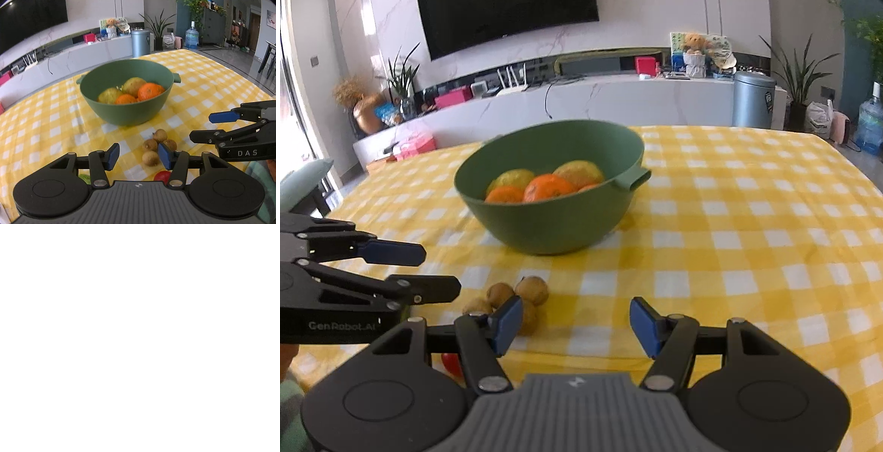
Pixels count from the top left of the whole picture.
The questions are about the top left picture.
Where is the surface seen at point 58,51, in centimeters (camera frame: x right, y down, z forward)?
(-106.0, -83.8, 131.4)

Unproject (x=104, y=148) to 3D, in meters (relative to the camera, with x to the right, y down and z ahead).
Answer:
(-0.061, 0.061, 0.224)

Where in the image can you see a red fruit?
(163, 176)

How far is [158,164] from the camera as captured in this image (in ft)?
0.66

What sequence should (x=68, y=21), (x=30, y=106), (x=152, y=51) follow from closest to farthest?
(x=30, y=106) < (x=68, y=21) < (x=152, y=51)

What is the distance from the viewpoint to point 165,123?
263 mm

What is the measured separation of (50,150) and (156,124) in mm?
229

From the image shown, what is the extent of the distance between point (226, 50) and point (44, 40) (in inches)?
151.76

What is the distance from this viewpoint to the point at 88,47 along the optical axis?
53.10 inches

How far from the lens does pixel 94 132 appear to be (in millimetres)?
251

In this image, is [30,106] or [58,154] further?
[30,106]

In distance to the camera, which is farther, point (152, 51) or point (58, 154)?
point (152, 51)

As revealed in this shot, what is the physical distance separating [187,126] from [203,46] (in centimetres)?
300.0

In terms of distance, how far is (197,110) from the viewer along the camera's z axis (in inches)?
11.43

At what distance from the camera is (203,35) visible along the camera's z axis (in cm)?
211.9

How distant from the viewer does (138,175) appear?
188mm

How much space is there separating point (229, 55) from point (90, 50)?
9.450 feet

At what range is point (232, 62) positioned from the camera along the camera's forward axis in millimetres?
1811

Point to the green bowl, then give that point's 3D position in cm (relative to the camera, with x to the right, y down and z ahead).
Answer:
[127,112], at (-1.8, -0.4, 20.1)
